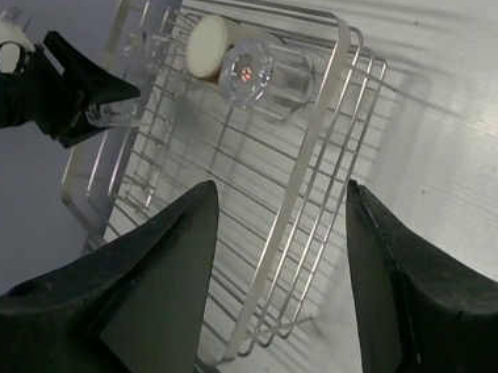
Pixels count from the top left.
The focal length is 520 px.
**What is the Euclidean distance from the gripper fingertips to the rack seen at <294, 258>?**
0.397 m in a straight line.

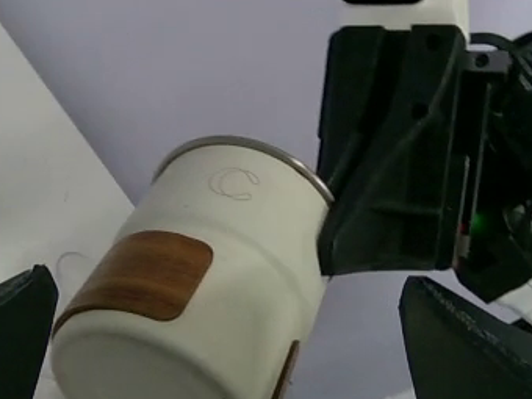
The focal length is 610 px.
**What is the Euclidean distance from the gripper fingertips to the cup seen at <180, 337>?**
0.019 m in a straight line.

